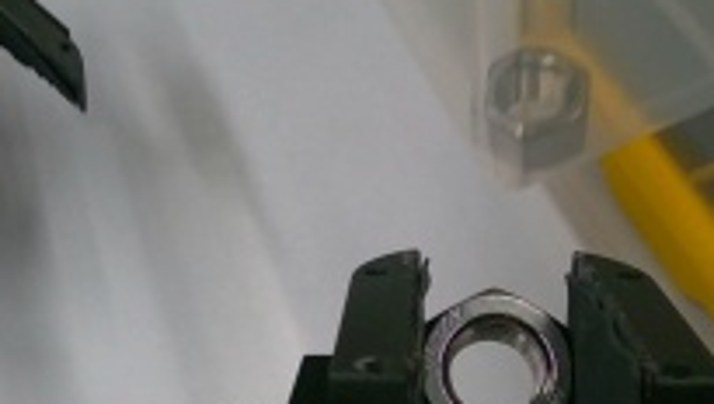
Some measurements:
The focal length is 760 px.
Where along the depth axis is the big steel hex nut @ (492, 367), counting from the camera? -> 0.248 m
Estimate the distance from the camera to the surface at (266, 332). -> 0.267 m
how far away is the surface at (698, 214) from the camera in this shot -> 0.241 m
